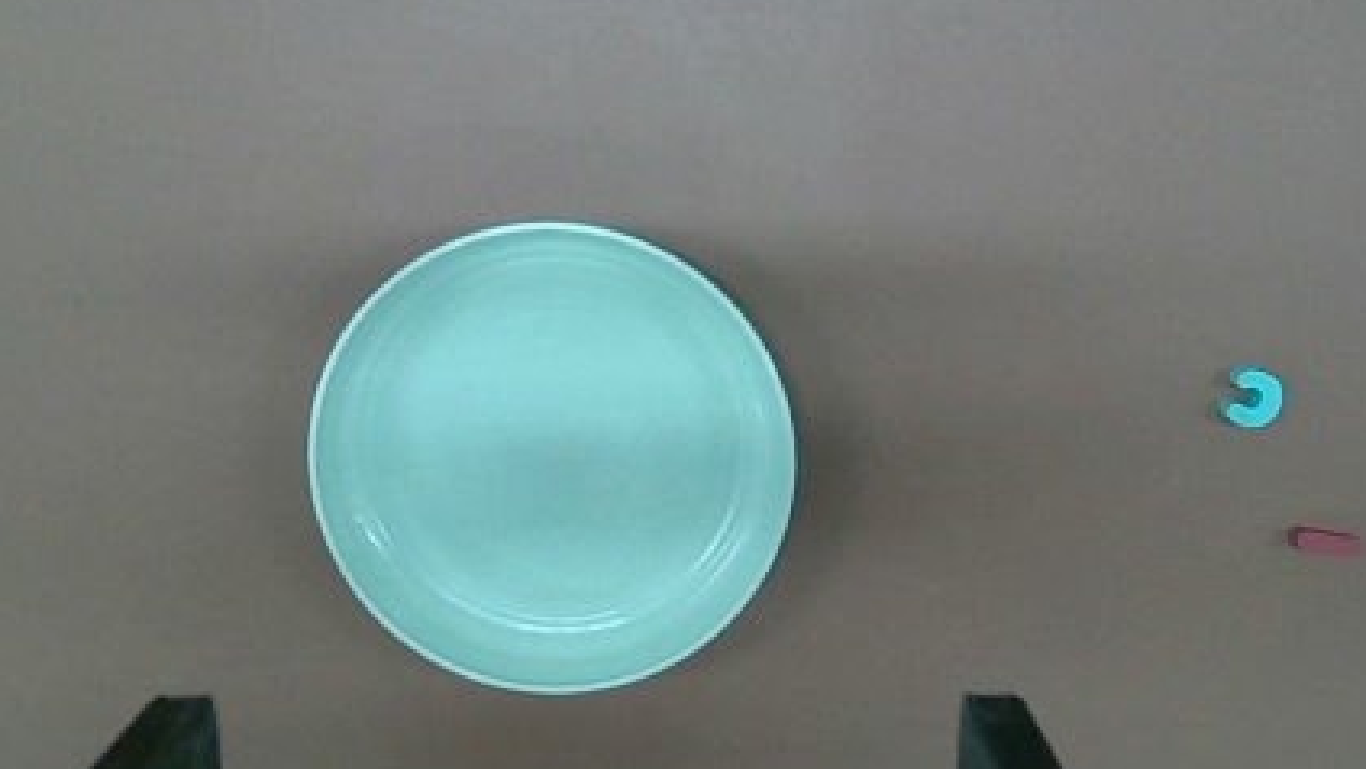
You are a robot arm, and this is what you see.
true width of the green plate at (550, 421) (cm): 19.6
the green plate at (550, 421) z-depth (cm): 52.5
